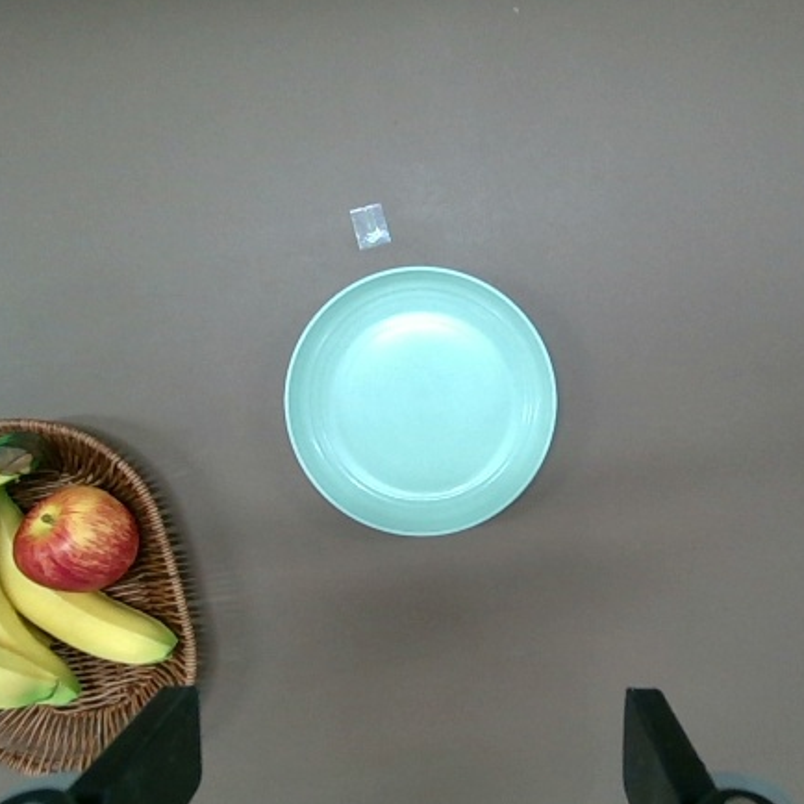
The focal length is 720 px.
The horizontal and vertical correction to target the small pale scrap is 2.3 inches left and 7.3 inches up.
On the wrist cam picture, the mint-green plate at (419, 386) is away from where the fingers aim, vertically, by 2.5 inches up.
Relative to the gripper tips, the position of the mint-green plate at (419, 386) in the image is higher.
